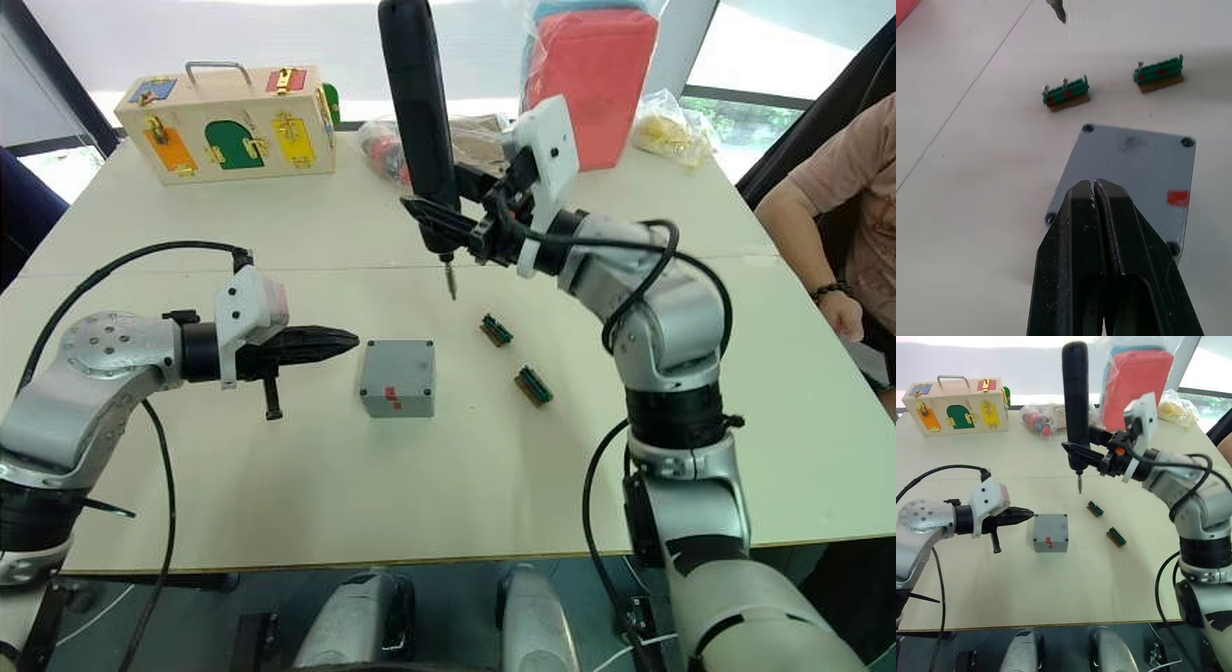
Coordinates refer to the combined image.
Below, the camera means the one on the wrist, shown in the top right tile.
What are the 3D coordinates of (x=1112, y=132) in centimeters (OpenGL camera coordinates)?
(3.1, 2.3, -17.5)

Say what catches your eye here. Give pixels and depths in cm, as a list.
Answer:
- lid [1135, 161]: 15.9 cm

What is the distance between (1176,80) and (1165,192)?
168 mm

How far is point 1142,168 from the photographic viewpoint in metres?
0.156

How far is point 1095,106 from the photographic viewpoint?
0.896ft

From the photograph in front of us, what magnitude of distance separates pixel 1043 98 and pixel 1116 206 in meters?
0.224

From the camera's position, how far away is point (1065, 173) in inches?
6.47

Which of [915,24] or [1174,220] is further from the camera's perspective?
[915,24]

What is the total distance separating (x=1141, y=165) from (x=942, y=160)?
0.204 meters

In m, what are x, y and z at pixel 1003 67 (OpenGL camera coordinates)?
(-0.076, 0.125, -0.343)

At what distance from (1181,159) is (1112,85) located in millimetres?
154

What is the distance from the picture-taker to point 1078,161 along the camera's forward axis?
0.549 feet

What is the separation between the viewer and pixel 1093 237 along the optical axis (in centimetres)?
6.4

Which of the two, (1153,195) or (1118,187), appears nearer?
(1118,187)

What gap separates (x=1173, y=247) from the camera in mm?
128

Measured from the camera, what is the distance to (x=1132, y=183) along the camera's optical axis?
0.152m

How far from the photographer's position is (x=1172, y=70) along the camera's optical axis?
26.6cm
